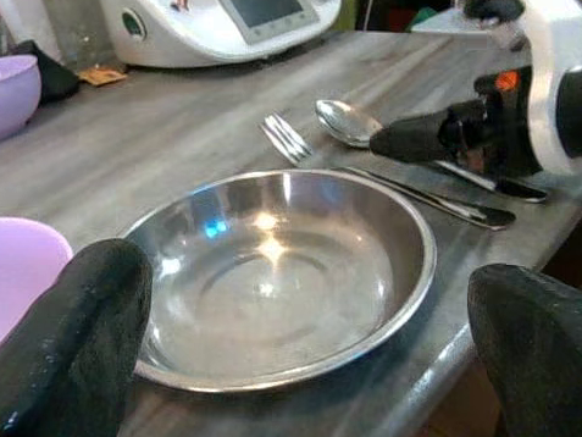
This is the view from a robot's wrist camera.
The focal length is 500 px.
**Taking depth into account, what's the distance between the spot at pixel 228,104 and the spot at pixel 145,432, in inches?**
14.9

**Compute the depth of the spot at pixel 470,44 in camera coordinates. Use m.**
0.573

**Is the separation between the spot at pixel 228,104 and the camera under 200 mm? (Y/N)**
N

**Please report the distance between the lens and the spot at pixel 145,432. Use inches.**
7.5

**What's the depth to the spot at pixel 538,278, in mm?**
86

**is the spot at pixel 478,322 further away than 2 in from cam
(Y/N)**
Y

